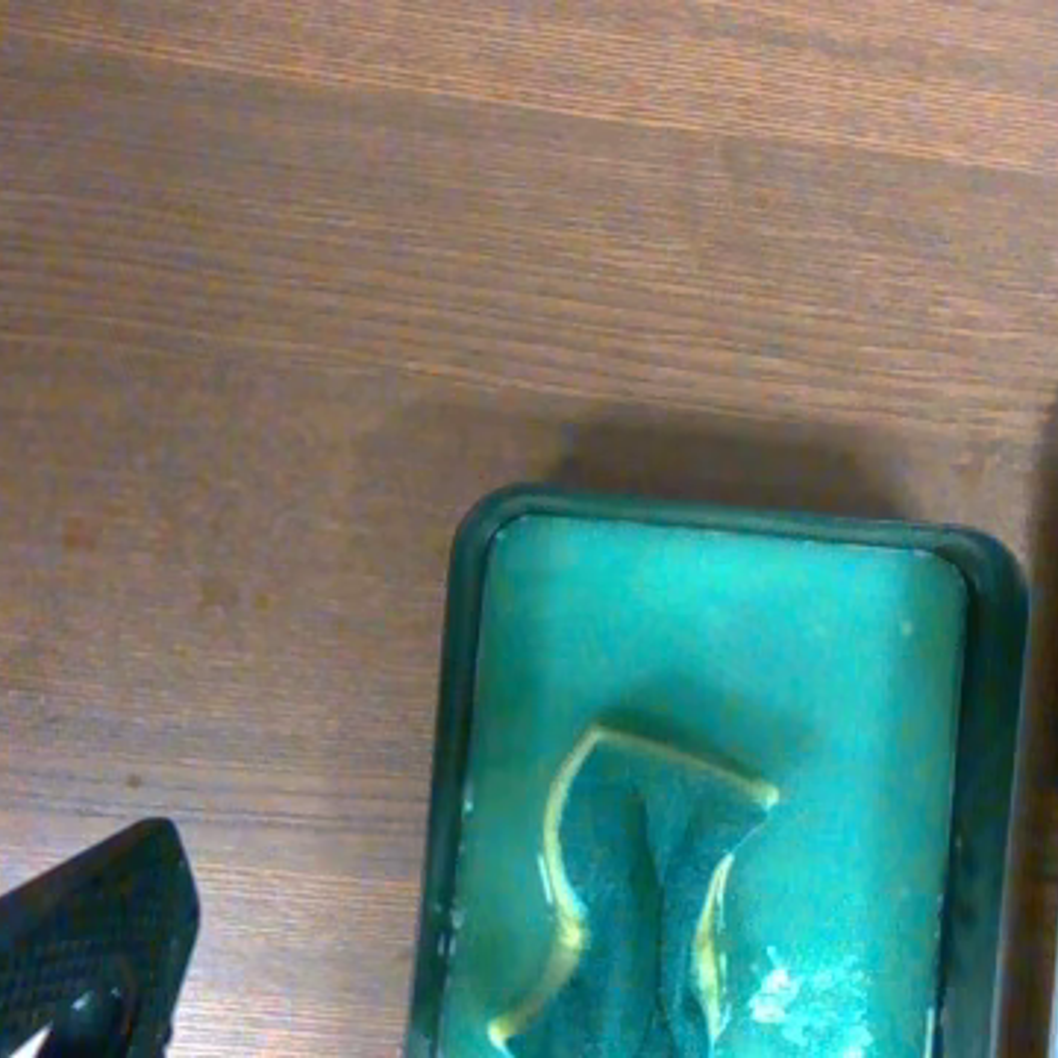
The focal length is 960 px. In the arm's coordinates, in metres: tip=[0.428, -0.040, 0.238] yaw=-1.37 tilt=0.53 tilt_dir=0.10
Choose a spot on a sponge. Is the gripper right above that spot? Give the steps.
Sponge: at (650, 809)
Spot straight below the gripper: (621, 677)
Error right in the picture ≈ 0.010 m
Error up in the picture ≈ -0.041 m
Picture right, in the arm's axes = (cos(yaw), sin(yaw)) = (cos(-1.37), sin(-1.37)) = (0.199, -0.980)
Picture up, in the arm's axes = (-sin(yaw), cos(yaw)) = (0.980, 0.199)
Move = error right × picture right + error up × picture up = 0.010 × (0.199, -0.980) + (-0.041) × (0.980, 0.199) = (-0.038, -0.018) m
Goal = tip + move = (0.428, -0.040) + (-0.038, -0.018) = (0.390, -0.058) m
Distance to move = √((-0.038)² + (-0.018)²) = 0.042 m
Lined up (within 0.02 m)? 0.042 ≥ 0.02, so no
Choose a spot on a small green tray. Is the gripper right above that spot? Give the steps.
Small green tray: at (965, 548)
Spot straight below the gripper: (621, 677)
Error right in the picture ≈ 0.117 m
Error up in the picture ≈ 0.047 m
Picture right, in the arm's axes = (cos(yaw), sin(yaw)) = (cos(-1.37), sin(-1.37)) = (0.199, -0.980)
Picture up, in the arm's axes = (-sin(yaw), cos(yaw)) = (0.980, 0.199)
Move = error right × picture right + error up × picture up = 0.117 × (0.199, -0.980) + 0.047 × (0.980, 0.199) = (0.069, -0.105) m
Goal = tip + move = (0.428, -0.040) + (0.069, -0.105) = (0.497, -0.145) m
Distance to move = √(0.069² + (-0.105)²) = 0.126 m
Lined up (within 0.02 m)? 0.126 ≥ 0.02, so no
